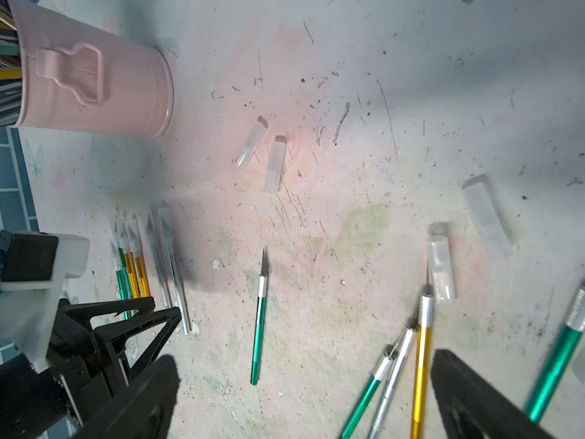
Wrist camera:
If the two objects switched spots, which would shift left in the camera's view, the bare blades at 427,281 or the lone green knife at 258,327?
A. the lone green knife
B. the bare blades
B
If this photo were turned upside down, would the bare blades at 427,281 show up to the left or right of the lone green knife at 258,327?
A. right
B. left
B
If the two objects were slid sideways until they lined up along the camera's line of sight, which would be blocked from view, the bare blades at 427,281 or the lone green knife at 258,327?
A. the bare blades
B. the lone green knife
B
